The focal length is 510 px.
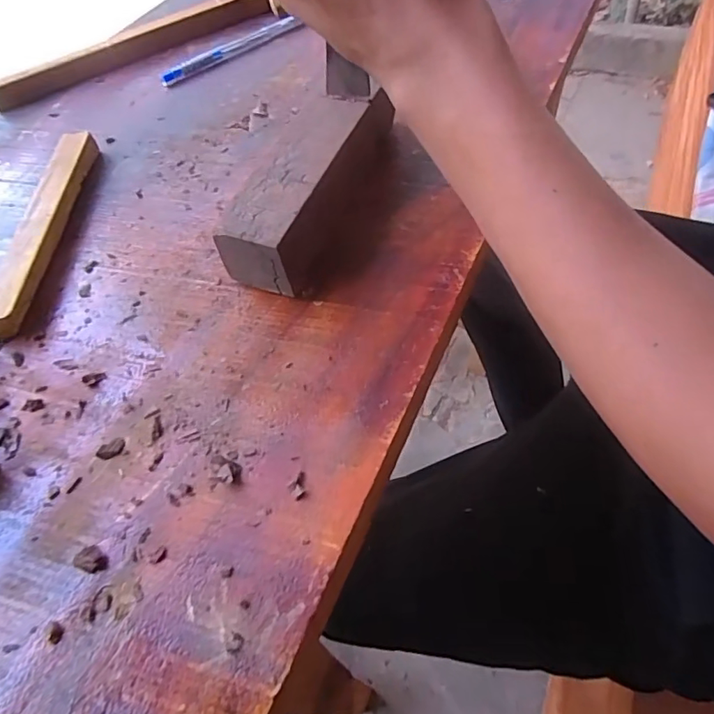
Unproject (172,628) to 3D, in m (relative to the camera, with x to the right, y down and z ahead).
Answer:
(-0.062, 0.090, 0.183)

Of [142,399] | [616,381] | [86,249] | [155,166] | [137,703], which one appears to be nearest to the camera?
[137,703]

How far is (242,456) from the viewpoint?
211 mm

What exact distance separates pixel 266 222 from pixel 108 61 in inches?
11.75

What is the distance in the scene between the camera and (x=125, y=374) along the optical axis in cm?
24.0

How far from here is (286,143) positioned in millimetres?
254

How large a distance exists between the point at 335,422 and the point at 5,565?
0.434 feet

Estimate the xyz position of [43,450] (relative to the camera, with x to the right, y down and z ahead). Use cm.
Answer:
(-13.3, 3.8, 22.4)

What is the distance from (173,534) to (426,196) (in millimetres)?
206

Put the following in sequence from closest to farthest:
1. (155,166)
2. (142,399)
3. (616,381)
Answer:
1. (616,381)
2. (142,399)
3. (155,166)

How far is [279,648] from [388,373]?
10.6 cm

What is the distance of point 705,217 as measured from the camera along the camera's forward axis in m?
0.751

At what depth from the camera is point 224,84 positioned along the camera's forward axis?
37.1 centimetres

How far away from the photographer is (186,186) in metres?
0.308

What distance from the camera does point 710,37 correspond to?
3.915 ft

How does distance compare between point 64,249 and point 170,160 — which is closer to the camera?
point 64,249

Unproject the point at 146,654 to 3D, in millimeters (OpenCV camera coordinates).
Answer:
(-69, 96, 180)

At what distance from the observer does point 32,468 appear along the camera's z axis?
220mm

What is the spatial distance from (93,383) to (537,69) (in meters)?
0.346

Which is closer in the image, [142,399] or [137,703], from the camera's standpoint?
[137,703]

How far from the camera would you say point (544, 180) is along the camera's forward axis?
191 millimetres

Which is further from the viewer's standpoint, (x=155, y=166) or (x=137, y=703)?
(x=155, y=166)

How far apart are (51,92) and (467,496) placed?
0.471 m
